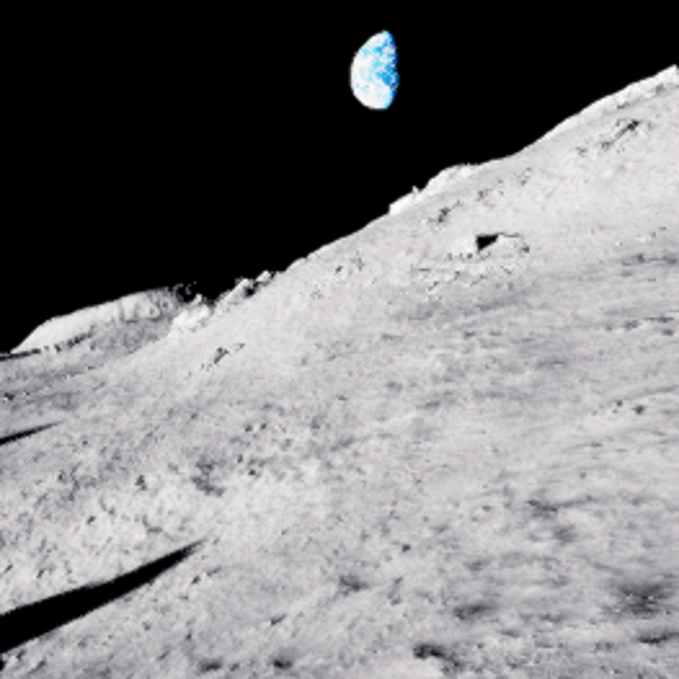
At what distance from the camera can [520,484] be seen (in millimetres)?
15905

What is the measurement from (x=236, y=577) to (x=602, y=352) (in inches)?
531

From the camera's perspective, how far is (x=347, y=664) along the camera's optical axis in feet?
29.5

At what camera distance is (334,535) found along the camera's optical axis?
18563 mm

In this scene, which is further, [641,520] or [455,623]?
[641,520]

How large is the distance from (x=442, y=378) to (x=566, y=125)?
5290 centimetres

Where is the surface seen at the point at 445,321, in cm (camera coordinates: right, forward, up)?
(519, 4613, 89)

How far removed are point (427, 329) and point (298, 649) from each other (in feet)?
118

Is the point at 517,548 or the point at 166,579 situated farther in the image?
the point at 166,579

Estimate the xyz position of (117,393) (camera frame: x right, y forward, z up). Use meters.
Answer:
(-20.06, 71.43, -4.99)

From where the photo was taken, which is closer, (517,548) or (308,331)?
(517,548)

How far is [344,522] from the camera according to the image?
64.3 feet

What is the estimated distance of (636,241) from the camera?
47562 mm

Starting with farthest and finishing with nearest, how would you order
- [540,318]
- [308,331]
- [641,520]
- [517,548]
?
[308,331] > [540,318] > [517,548] > [641,520]

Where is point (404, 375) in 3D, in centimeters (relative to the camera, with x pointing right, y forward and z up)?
(237, 3582, -157)

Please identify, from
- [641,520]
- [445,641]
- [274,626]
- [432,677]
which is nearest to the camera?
[432,677]

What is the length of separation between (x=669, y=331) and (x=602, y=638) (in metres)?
19.3

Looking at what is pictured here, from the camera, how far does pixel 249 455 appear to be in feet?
110

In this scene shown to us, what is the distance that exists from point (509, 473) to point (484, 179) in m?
56.9

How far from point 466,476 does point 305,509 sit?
5.59 metres

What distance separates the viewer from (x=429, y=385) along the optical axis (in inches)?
1259

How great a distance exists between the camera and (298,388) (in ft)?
139

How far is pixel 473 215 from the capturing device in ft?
212
